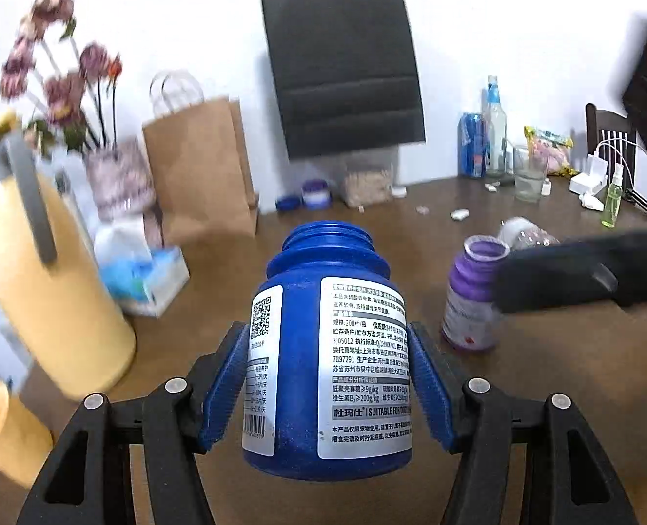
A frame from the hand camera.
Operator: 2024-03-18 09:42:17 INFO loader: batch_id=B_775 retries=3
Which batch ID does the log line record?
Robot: The batch ID recorded is B_775.
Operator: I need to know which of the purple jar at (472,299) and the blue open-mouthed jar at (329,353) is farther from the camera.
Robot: purple jar
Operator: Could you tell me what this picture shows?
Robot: A gripper with two black and blue fingers is around a blue labelled container above a brown table cluttered with household items.
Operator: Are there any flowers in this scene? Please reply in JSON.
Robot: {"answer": "yes"}
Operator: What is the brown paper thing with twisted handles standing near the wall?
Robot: It is a paper shopping bag.
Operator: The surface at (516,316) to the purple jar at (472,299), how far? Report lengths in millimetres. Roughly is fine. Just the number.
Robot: 108
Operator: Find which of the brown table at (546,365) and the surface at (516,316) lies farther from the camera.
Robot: surface at (516,316)
